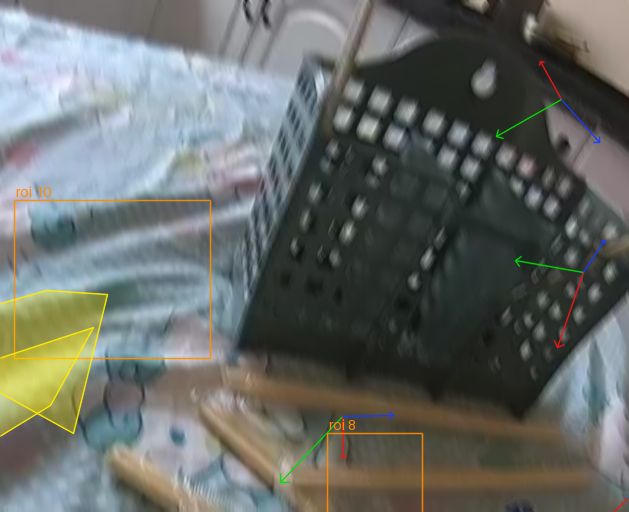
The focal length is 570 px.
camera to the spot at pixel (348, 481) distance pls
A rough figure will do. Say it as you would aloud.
twenty centimetres
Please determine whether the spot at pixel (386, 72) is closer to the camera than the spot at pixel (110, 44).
yes
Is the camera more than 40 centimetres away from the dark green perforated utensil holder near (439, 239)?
no
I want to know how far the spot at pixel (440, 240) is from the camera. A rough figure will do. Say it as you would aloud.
twenty-three centimetres
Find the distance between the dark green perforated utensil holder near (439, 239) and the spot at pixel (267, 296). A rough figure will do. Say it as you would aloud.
eight centimetres
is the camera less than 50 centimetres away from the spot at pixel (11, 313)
yes
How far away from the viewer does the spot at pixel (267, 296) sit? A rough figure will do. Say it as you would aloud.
twenty-four centimetres
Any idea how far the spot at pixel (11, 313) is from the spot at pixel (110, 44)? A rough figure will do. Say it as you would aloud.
forty-five centimetres
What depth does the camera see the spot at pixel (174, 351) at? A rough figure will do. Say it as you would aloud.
twenty-three centimetres
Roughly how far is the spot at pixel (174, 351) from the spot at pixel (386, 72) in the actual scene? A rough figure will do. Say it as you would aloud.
sixteen centimetres
